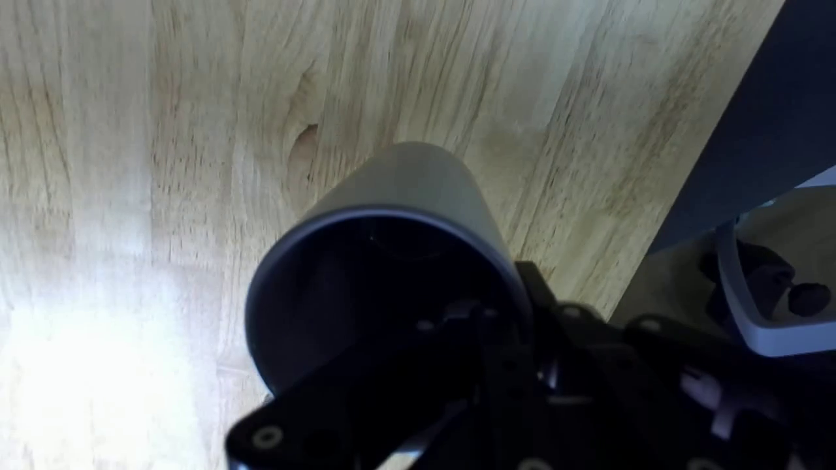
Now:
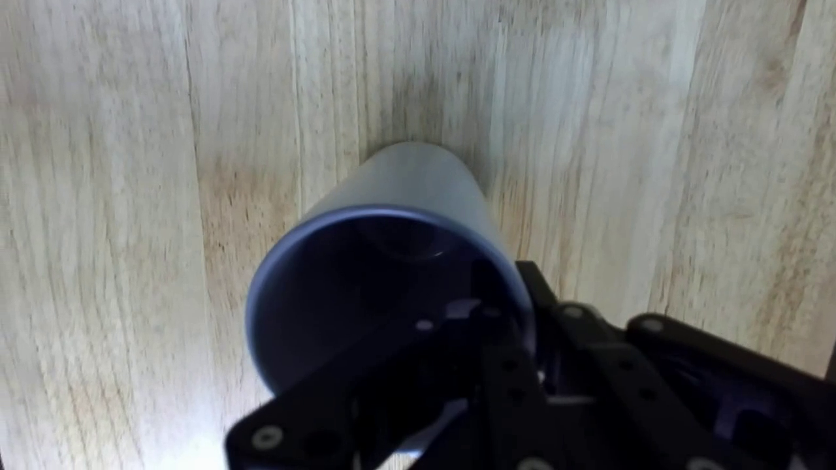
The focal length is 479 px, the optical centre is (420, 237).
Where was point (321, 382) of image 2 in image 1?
on the gripper
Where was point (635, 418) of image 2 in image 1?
on the gripper
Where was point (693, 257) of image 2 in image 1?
[599, 73]
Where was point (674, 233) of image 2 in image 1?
[589, 46]
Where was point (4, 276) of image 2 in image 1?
out of view
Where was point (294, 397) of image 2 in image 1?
on the gripper
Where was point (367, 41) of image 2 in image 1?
out of view
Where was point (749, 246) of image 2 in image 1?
[645, 74]
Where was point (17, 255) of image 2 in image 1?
out of view
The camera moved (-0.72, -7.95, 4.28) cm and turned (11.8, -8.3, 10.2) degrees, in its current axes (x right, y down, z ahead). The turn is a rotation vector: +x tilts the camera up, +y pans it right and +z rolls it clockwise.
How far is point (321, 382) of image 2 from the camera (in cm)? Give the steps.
Same point in image 1: it moves with the camera, so can't triangulate
Depth by eye ≈ 9.9 cm
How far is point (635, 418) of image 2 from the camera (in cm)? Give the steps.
Same point in image 1: it moves with the camera, so can't triangulate
Depth by eye ≈ 8.2 cm
